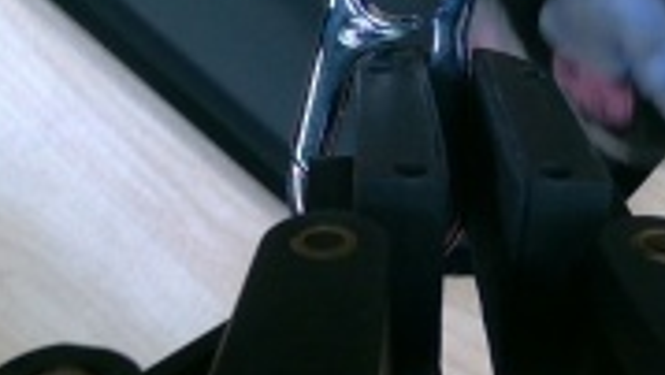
Input: Between the surface at <180, 217> and the surface at <209, 5>, what's the distance? (Unit: mm) No need to be exact. Answer in JSON.
Output: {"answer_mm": 75}
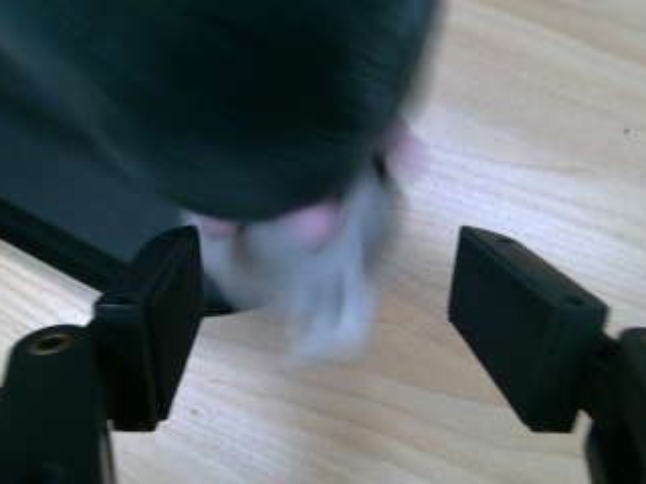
Input: Between the surface at <374, 315> and the surface at <206, 384>, what's the distance? (Unit: mm) No need to be exact. Answer in JSON.
Output: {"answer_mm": 79}
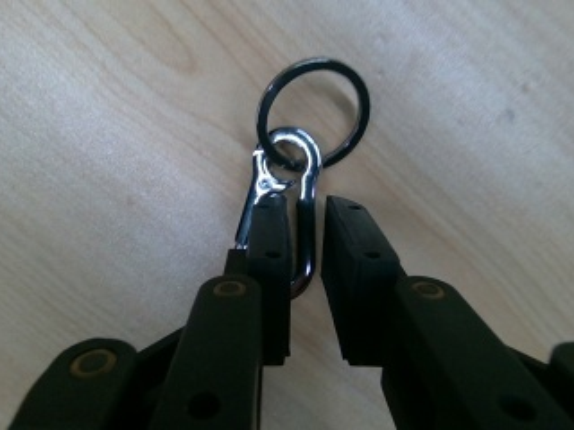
Input: Between the surface at <388, 88> and the surface at <289, 402>, what's the distance? (Unit: mm) No need to be exact. Answer in JSON.
Output: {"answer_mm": 99}
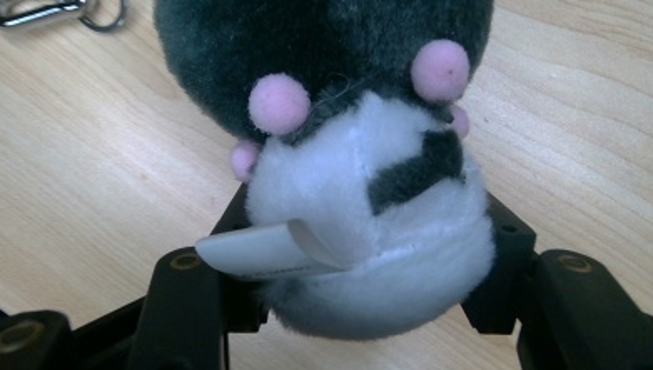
Input: Between the surface at <506, 279> and the surface at <590, 52>, what's the distance? (Unit: mm) No need to be exact. Answer in JSON.
Output: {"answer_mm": 137}
